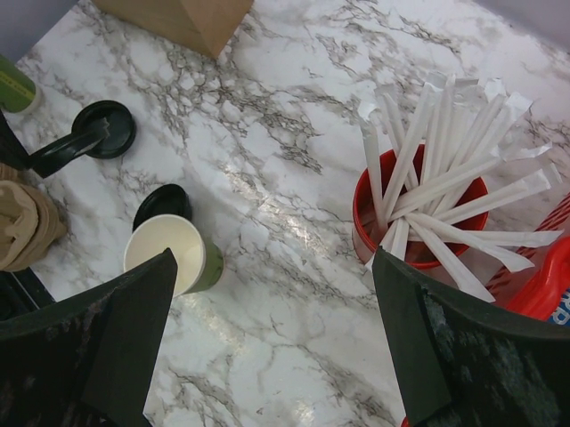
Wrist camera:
find the forward offset of the cup at (199, 257) from the fingertips along the approach axis
[a] 0.116 m
[b] 0.235 m
[c] 0.057 m
[d] 0.028 m
a
Tell me the sideways distance I'd have to cover to line up with the cup at (199, 257).
[a] left: 0.083 m
[b] right: 0.083 m
a
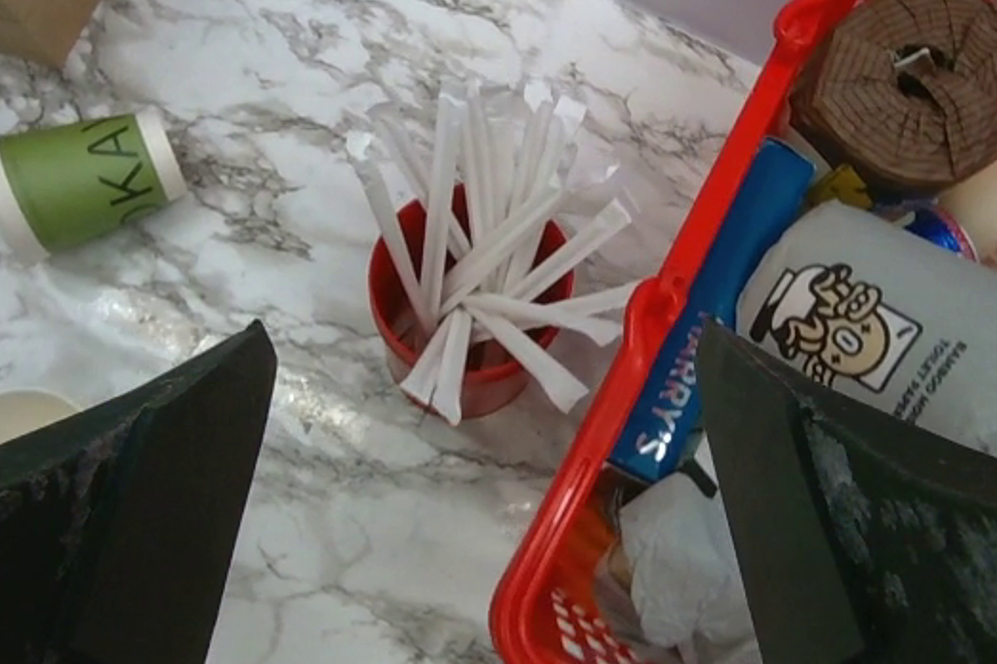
find the forward offset of the cup at (60, 186) from the fingertips along the approach axis
[a] 0.250 m
[b] 0.540 m
a
Tell me the sideways distance I'd have to cover to line up with the cup at (60, 186).
[a] left: 0.275 m
[b] right: 0.275 m
a
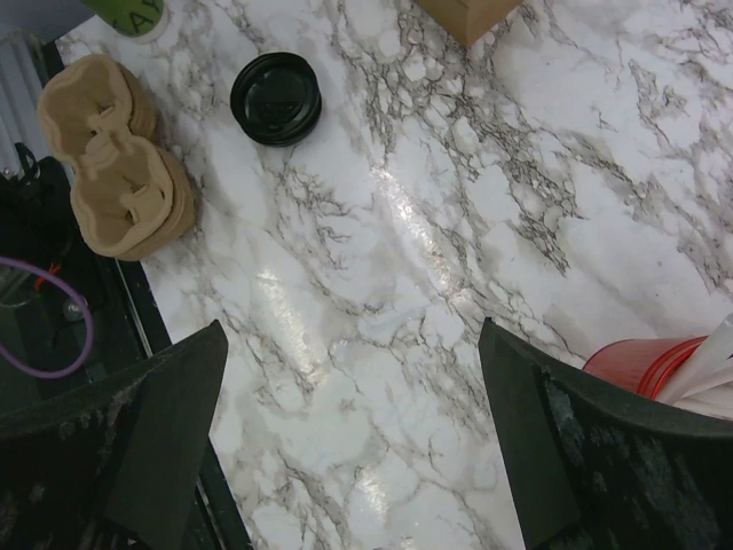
find the forward offset of the black plastic lid from the fingertips along the approach axis
[a] 0.665 m
[b] 0.362 m
[c] 2.246 m
[d] 1.223 m
b
Tell me the sideways distance I'd have to cover to line up with the black plastic lid.
[a] right: 0.087 m
[b] left: 0.087 m
b
